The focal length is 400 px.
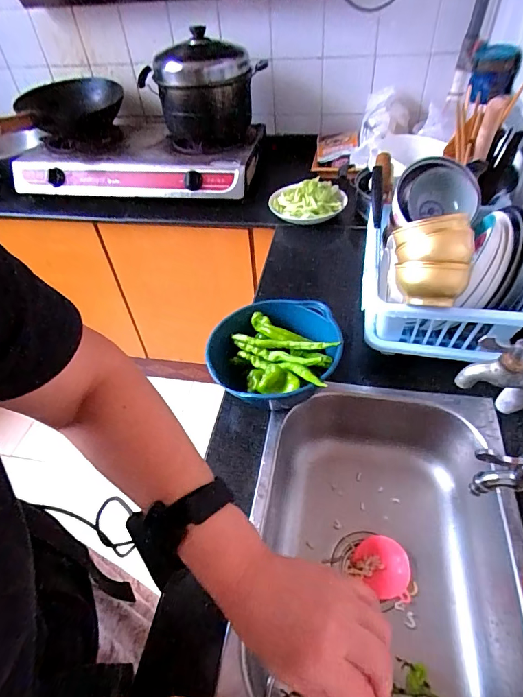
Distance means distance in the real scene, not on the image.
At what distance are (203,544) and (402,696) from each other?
1.281ft

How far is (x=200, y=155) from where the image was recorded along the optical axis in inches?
49.52

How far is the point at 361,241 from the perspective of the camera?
106.1 cm

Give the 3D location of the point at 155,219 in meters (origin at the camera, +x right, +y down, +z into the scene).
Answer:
(-0.325, -0.397, 1.228)

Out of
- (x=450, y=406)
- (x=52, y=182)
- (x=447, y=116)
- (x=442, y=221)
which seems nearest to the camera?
(x=442, y=221)

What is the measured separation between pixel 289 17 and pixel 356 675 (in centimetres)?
154.0

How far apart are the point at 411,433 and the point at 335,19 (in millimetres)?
1265

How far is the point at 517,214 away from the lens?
61.9cm

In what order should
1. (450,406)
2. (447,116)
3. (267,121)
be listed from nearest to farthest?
(450,406)
(447,116)
(267,121)

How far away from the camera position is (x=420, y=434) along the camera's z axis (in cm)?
67.9

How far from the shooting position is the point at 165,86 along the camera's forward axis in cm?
117.2

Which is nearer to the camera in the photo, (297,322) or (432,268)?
(432,268)

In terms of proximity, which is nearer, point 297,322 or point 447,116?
point 297,322

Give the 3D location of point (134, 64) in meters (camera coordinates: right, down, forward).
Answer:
(-0.473, -1.064, 1.496)

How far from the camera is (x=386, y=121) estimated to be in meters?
1.18

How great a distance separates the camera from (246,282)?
1.37 metres

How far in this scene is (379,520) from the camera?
2.185 ft

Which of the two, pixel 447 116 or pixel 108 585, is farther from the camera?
pixel 447 116

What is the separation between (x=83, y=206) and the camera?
4.406ft

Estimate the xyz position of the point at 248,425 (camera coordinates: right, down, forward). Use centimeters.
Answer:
(-2.1, 12.4, 64.1)

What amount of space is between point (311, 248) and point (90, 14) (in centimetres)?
121.6

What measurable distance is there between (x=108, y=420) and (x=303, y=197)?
925 millimetres

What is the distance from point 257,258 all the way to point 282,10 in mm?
730
